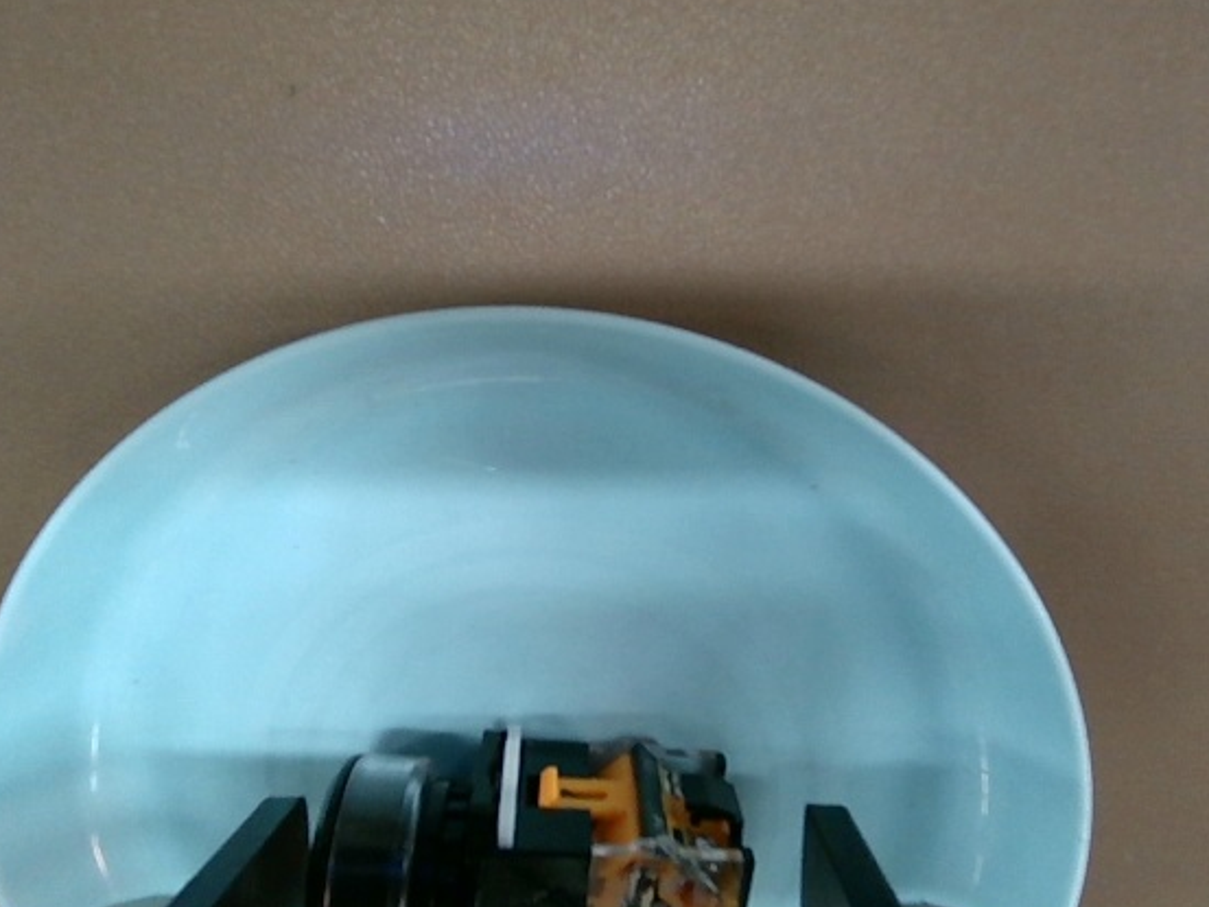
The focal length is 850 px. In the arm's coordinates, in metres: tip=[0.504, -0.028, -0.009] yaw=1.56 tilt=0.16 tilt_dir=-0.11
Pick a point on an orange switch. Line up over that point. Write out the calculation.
Orange switch: pixel (547, 884)
Spot straight below the gripper: (563, 824)
Gap right in the image ~ 0.001 m
Gap up in the image ~ 0.014 m (as if seen from straight overhead; perspective puts the point's pixel below the landing spot)
Image right, in the arm's axes = (cos(yaw), sin(yaw)) = (cos(1.56), sin(1.56)) = (0.011, 1.000)
Image up, in the arm's axes = (-sin(yaw), cos(yaw)) = (-1.000, 0.011)
Move = gap right * image right + gap up * image up = 0.001 * (0.011, 1.000) + 0.014 * (-1.000, 0.011) = (-0.014, 0.001) m
New position = tip + move = (0.504, -0.028) + (-0.014, 0.001) = (0.490, -0.027) m
Length of the move = sqrt((-0.014)**2 + 0.001**2) = 0.014 m
Lined up before the move (within 0.02 m)? 0.014 < 0.02, so yes
